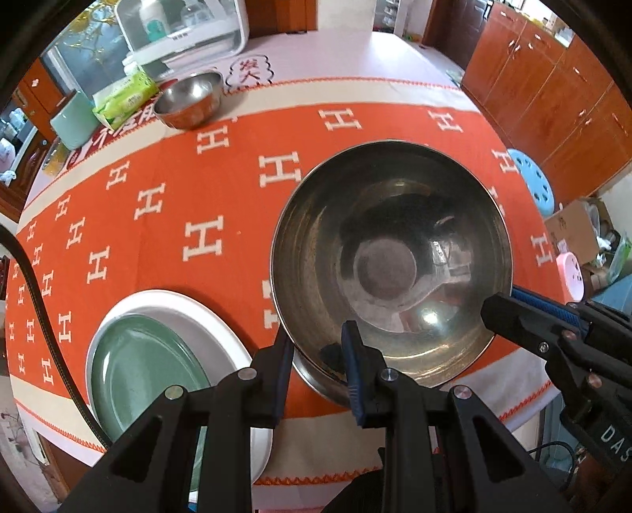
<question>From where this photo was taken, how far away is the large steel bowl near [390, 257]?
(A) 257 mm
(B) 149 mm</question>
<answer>B</answer>
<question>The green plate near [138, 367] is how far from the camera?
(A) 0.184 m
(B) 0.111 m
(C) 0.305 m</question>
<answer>A</answer>
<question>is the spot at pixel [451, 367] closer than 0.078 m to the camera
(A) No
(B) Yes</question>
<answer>A</answer>
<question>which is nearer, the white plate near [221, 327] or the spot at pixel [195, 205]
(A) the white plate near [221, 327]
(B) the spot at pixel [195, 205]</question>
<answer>A</answer>
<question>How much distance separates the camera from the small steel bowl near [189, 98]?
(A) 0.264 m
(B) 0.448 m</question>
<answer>A</answer>
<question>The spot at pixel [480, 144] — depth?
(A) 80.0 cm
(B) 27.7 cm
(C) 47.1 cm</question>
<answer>B</answer>
